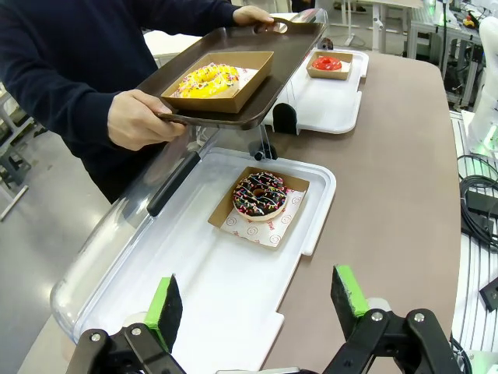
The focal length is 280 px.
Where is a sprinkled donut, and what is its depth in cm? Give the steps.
Pixel: (260, 195)
Edge pixels: (233, 196), (286, 196)
Apparent span = 286 - 233 = 53 px
Physical span: about 9.1 cm
Depth = focal length * physical span / apparent span = 280 * 9.1 / 53 = 48.1 cm
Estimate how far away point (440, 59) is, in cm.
170.5
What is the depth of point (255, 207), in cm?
46.3
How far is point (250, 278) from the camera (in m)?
0.41
